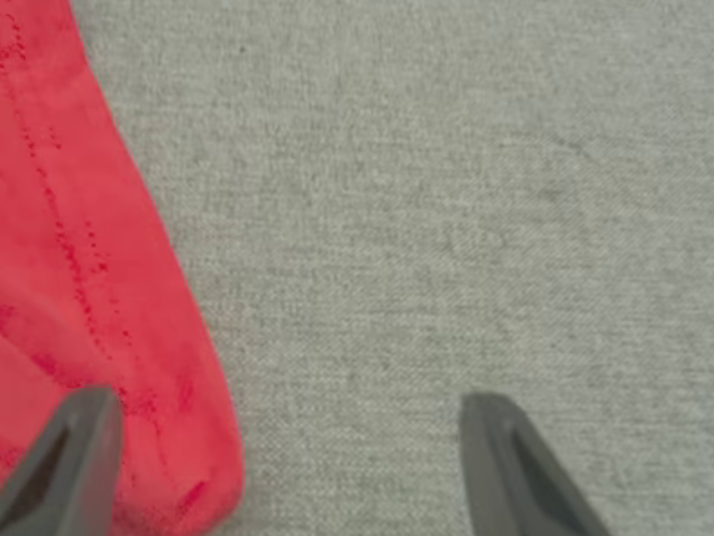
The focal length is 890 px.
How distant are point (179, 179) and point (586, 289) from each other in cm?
7.7

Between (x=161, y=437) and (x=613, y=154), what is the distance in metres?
0.117

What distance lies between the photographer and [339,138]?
18.3 centimetres

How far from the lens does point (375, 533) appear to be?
127mm

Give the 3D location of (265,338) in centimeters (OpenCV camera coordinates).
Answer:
(-1.5, 1.2, 14.5)

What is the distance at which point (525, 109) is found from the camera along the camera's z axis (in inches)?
7.89

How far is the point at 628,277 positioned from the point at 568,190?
0.076 feet

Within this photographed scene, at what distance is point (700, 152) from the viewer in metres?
0.200

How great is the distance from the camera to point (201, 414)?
0.418 feet

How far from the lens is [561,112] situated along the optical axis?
0.662 feet

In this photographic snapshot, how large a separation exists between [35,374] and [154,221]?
0.141ft

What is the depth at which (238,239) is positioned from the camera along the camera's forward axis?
159 mm

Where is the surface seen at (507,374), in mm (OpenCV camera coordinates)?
(25, 18, 150)

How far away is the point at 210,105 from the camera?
18.3 centimetres

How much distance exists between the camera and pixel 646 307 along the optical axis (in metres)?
0.165

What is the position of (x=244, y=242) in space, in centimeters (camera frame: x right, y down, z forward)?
(-2.0, -0.4, 15.8)
